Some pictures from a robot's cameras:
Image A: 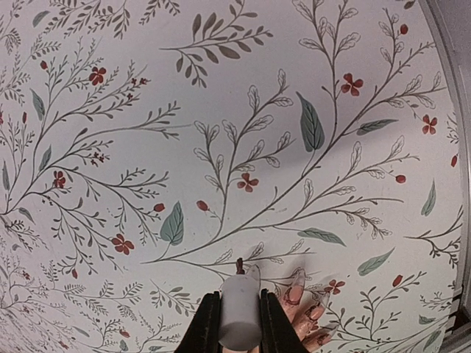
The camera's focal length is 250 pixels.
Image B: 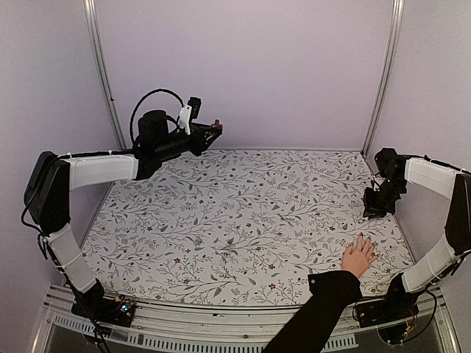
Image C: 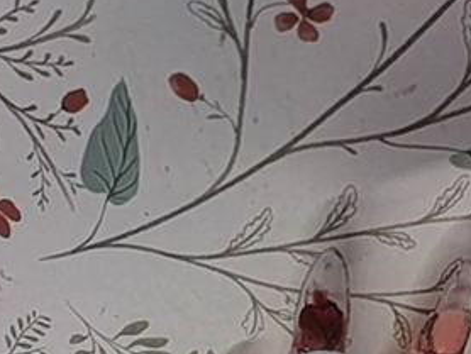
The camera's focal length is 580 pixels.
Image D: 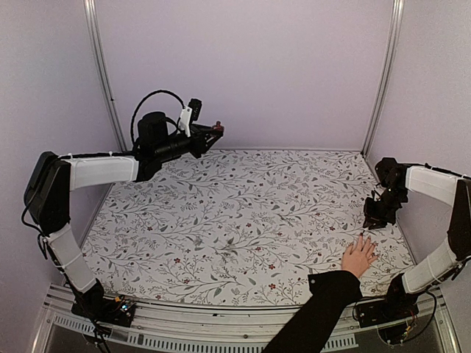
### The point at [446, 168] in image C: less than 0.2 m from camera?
Yes

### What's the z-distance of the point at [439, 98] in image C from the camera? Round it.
0.12 m

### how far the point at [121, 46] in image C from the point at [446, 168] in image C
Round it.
0.08 m

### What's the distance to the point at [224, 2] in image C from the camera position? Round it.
0.13 m

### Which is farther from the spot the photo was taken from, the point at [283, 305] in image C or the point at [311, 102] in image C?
The point at [283, 305] in image C

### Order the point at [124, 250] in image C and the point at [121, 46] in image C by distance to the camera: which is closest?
The point at [121, 46] in image C

